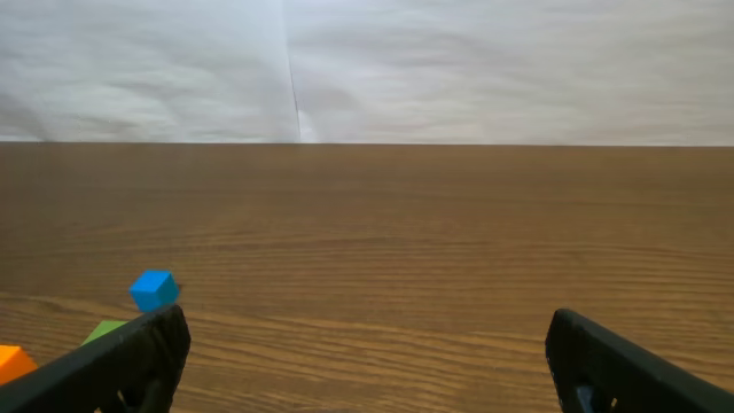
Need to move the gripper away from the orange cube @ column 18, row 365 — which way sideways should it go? right
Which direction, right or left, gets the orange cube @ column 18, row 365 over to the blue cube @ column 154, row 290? right
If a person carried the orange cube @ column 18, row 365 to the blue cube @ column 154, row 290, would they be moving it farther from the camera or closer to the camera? farther
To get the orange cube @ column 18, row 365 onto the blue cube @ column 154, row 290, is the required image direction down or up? up
